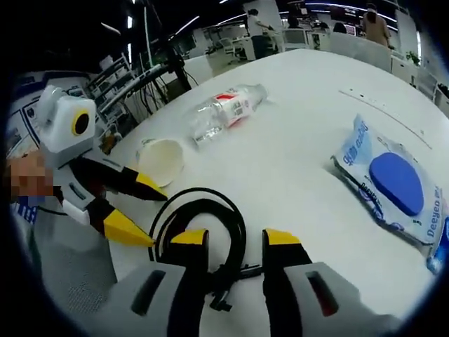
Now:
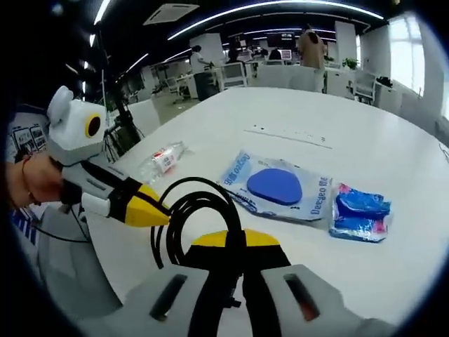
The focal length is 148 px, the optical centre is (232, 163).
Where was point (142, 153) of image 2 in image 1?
[193, 102]
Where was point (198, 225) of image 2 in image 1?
[293, 232]
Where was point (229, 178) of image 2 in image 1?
[348, 154]
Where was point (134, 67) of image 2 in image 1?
[184, 29]
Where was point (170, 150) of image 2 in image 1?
[244, 93]
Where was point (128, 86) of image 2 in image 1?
[179, 47]
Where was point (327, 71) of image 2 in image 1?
[393, 59]
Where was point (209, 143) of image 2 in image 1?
[297, 96]
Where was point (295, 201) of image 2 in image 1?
[417, 211]
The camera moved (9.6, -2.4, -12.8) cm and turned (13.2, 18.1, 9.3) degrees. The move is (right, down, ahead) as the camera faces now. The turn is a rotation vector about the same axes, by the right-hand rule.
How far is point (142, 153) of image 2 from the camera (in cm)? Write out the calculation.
In image 1: (193, 102)
Lens distortion: too large to triangulate
Estimated depth ≈ 50.3 cm
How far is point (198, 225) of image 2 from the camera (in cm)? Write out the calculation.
In image 1: (293, 232)
Lens distortion: too large to triangulate
Estimated depth ≈ 24.9 cm
